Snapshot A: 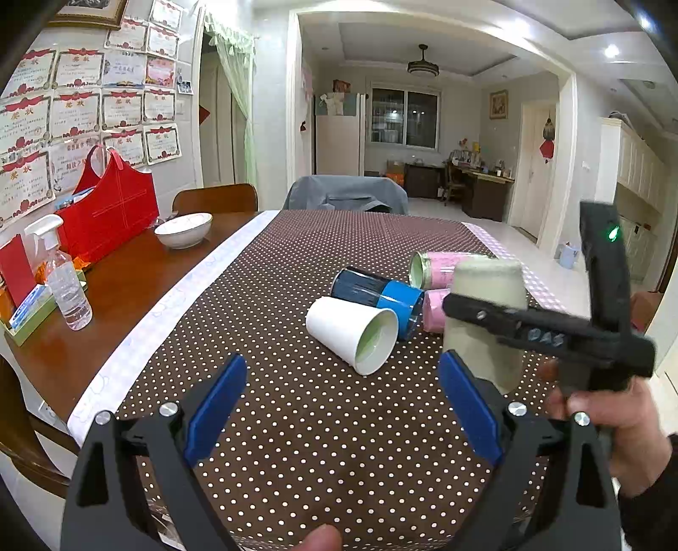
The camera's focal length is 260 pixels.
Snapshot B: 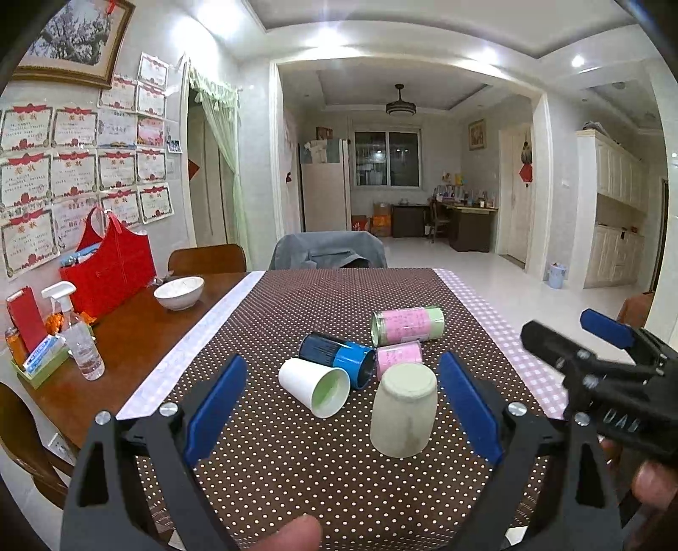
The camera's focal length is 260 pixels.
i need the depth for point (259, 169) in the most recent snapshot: About 227.8 cm from the camera.
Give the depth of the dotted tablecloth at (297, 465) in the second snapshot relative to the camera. I'd estimate 25.2 cm.
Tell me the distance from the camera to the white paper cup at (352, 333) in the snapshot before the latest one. It's roughly 24.6 cm from the lens.
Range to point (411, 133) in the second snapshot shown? 454.4 cm.
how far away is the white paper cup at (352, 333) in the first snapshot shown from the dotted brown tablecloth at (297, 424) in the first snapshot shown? Approximately 10.2 cm.
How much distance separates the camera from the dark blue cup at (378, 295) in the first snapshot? Estimated at 30.6 cm.
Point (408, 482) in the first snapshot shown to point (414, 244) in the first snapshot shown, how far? About 52.2 cm, straight-line.
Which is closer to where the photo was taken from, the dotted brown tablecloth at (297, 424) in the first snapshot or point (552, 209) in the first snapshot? The nearer one is the dotted brown tablecloth at (297, 424) in the first snapshot.
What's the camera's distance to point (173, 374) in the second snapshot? 39.4 cm or so.
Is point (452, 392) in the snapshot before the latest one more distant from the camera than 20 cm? no
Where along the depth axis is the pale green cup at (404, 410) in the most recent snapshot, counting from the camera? About 23.6 cm from the camera.
